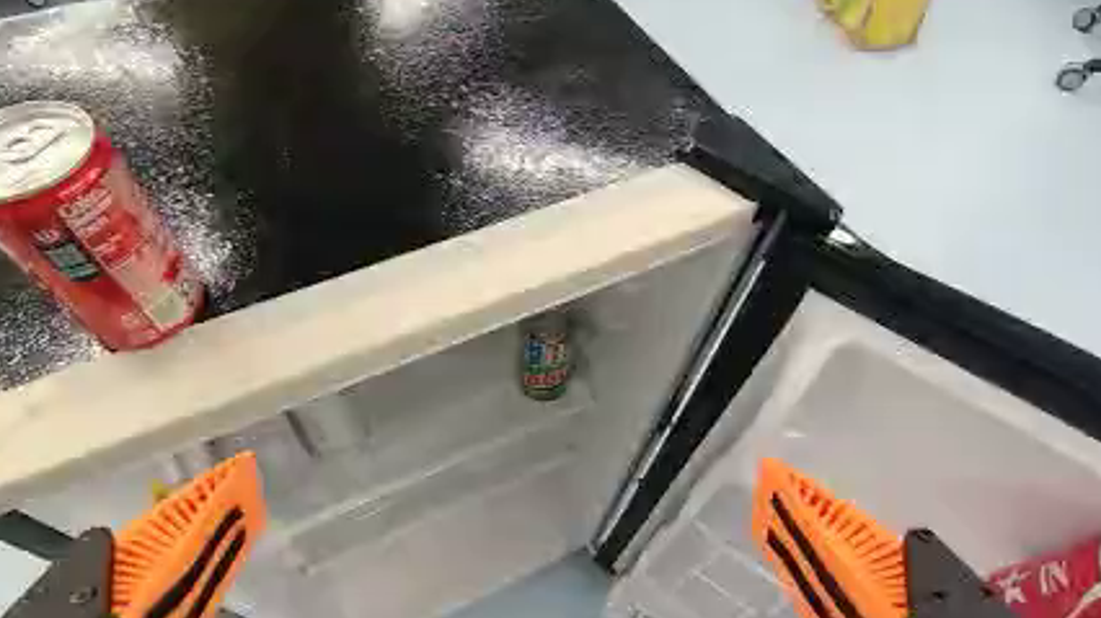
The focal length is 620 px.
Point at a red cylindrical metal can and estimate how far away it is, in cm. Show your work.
Position in the image: (32, 171)
Edge pixels: (24, 268), (133, 181)
Size in the image = sqrt((133 - 24)**2 + (268 - 181)**2) = 139 px
True size ~ 5.5 cm
Distance = focal length * true size / size in the image = 620 * 5.5 / 139 = 24.5 cm
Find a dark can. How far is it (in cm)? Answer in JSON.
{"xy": [544, 337], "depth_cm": 63.6}
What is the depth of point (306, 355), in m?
0.307
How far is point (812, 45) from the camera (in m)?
1.868
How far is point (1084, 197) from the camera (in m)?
1.540
